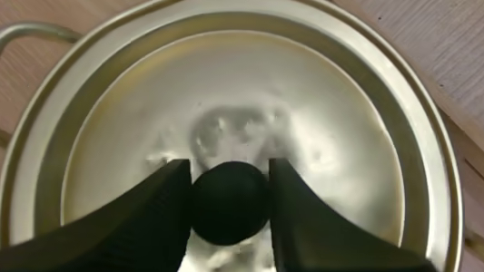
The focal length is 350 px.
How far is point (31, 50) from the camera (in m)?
0.22
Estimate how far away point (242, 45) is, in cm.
14.7
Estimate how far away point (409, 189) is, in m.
0.14
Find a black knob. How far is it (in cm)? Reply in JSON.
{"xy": [229, 203], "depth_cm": 10.8}
